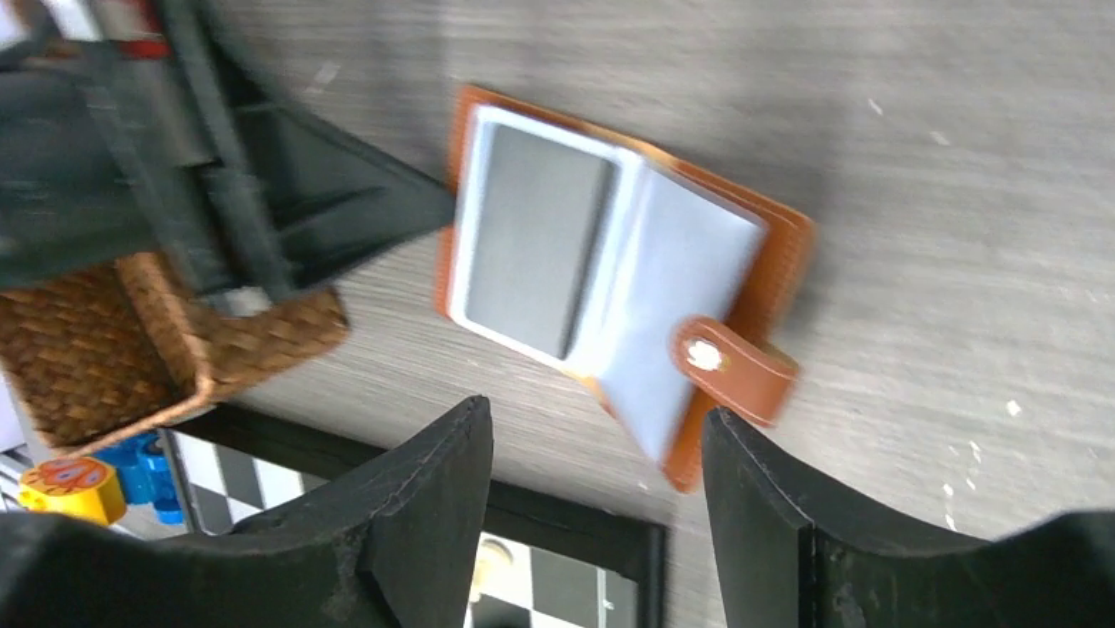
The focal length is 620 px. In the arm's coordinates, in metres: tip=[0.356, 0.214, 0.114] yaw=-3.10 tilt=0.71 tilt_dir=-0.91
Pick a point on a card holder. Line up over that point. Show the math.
Card holder: pixel (703, 356)
Where the gripper would land: (678, 347)
Offset right in the image ≈ 0.009 m
Offset up in the image ≈ -0.002 m
Image right, in the arm's axes = (cos(yaw), sin(yaw)) = (cos(-3.10), sin(-3.10)) = (-0.999, -0.042)
Image up, in the arm's axes = (-sin(yaw), cos(yaw)) = (0.042, -0.999)
Move = offset right × image right + offset up × image up = 0.009 × (-0.999, -0.042) + (-0.002) × (0.042, -0.999) = (-0.009, 0.002) m
New position = tip + move = (0.356, 0.214) + (-0.009, 0.002) = (0.347, 0.216) m
Distance to move = √((-0.009)² + 0.002²) = 0.009 m
Lined up before the move (within 0.02 m)? 0.009 < 0.02, so yes
